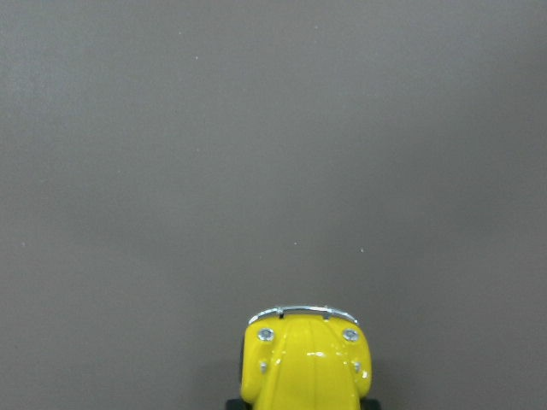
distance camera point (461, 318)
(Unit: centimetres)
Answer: That's 22.2 centimetres.
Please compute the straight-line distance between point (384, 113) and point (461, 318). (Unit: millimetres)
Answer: About 125 millimetres apart.
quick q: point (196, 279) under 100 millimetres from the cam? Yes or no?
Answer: No.
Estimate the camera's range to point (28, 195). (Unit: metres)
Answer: Point (28, 195) sits about 0.208 metres away.
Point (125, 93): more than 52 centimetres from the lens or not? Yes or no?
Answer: No.
